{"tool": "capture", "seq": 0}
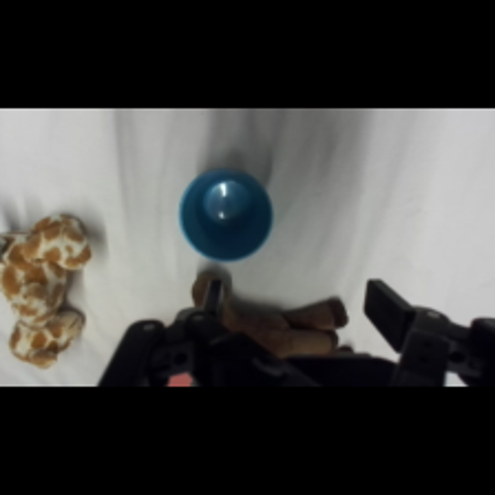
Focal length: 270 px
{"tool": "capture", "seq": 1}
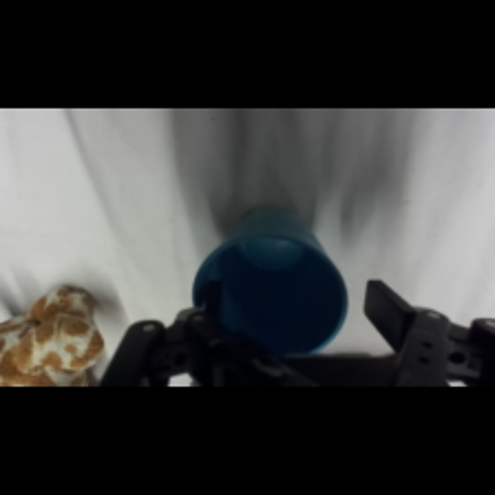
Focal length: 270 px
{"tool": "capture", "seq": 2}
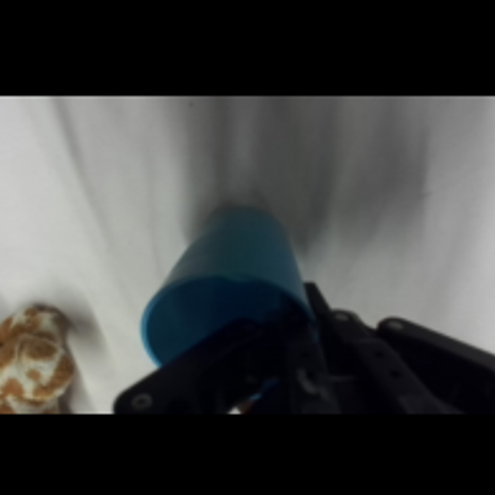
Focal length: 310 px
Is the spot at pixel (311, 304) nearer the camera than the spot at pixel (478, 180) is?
yes

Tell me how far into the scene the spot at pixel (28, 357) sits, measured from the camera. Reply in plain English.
Estimated at 7.2 inches.

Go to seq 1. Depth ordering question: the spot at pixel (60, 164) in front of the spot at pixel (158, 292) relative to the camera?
yes

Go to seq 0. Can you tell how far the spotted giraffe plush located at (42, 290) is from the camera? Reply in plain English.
Roughly 9.8 inches.

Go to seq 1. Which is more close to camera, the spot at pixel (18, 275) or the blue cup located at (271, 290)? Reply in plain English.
The blue cup located at (271, 290) is nearer the lens.

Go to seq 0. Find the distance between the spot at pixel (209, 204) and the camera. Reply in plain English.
Close to 11.3 inches.

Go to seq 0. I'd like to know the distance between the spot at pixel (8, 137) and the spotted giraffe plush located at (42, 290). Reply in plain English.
I get 6.5 inches.

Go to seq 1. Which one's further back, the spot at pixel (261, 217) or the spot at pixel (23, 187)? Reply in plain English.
The spot at pixel (23, 187) is deeper.

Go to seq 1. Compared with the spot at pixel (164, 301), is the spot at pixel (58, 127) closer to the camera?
yes

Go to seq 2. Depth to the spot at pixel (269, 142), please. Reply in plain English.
The spot at pixel (269, 142) sits about 7.2 inches away.

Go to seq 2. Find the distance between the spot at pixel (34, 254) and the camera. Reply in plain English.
The depth is 8.6 inches.

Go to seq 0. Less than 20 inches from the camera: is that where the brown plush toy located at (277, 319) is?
yes

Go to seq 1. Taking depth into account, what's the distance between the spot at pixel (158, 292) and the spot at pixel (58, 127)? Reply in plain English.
Just about 5.5 inches.

